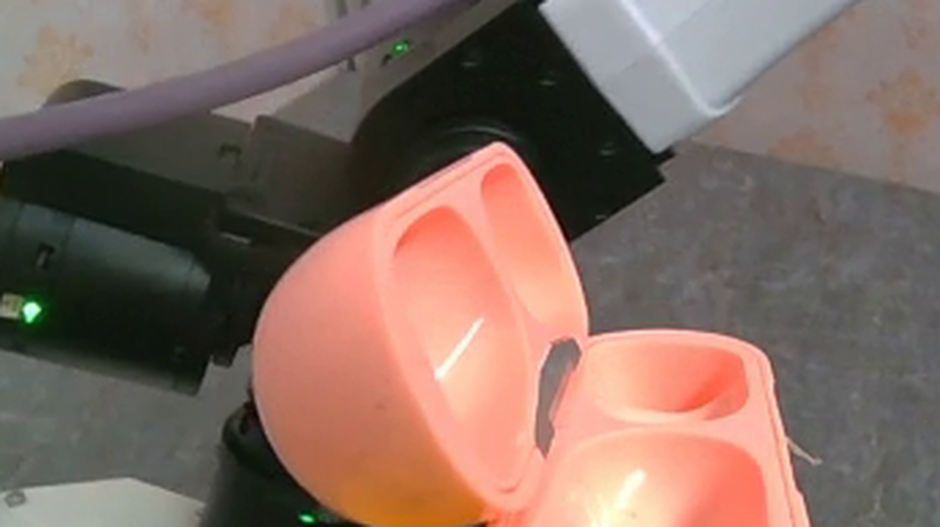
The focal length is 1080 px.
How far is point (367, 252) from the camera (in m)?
0.06
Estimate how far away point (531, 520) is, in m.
0.07
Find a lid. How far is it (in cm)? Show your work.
Pixel: (408, 337)
Opposite edges: (352, 220), (513, 509)
Apparent size = sqrt((513 - 352)^2 + (509 - 220)^2) = 331 px
Real size: about 2.0 cm
Distance from the camera = focal length * real size / apparent size = 1080 * 2.0 / 331 = 6.5 cm
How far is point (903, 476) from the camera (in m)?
0.52
